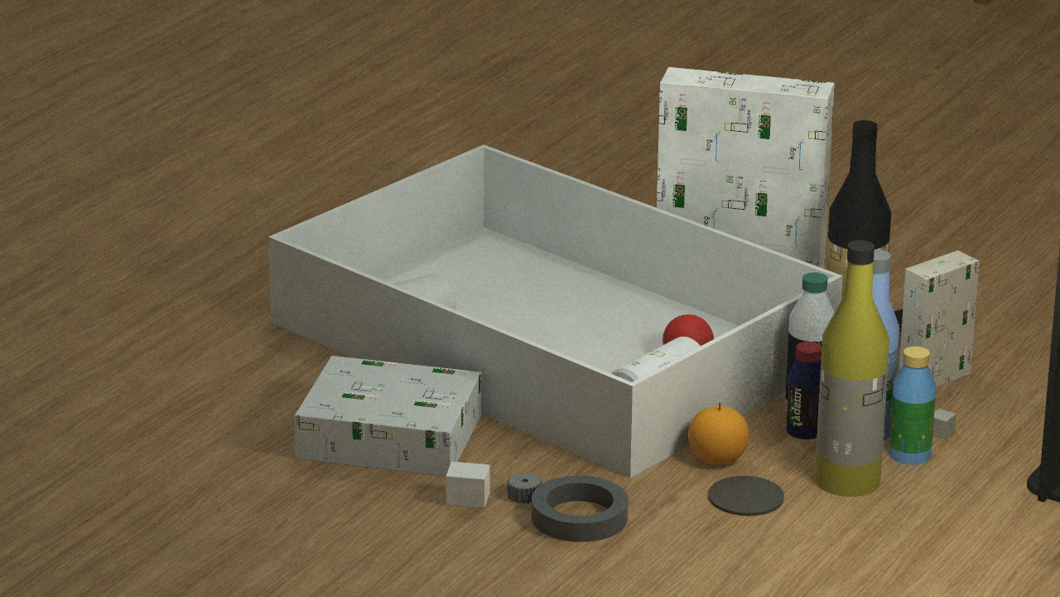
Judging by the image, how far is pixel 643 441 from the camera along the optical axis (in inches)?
148.16

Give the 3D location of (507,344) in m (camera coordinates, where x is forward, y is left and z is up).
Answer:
(3.834, 0.027, -0.054)

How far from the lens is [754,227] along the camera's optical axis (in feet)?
13.628

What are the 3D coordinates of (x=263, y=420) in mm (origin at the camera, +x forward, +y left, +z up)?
(3885, 319, -147)

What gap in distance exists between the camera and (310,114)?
4742 millimetres

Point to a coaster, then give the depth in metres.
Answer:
(746, 496), 3.720 metres

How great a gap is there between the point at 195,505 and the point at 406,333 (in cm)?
39.3

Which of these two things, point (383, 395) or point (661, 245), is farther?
point (661, 245)

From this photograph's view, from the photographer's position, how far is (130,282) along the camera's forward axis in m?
4.226

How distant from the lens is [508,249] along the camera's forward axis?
14.164 feet

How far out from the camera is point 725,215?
163.63 inches

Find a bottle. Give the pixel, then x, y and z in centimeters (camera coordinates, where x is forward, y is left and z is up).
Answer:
(913, 409), at (376.7, -44.6, -12.9)

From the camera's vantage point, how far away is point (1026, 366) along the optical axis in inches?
158.64

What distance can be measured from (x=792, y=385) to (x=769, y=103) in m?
0.425

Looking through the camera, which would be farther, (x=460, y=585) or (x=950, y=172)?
(x=950, y=172)

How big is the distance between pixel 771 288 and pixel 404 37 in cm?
115.0

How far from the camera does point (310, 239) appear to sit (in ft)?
13.523

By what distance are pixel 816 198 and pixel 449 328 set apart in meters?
0.537

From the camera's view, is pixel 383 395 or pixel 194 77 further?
pixel 194 77
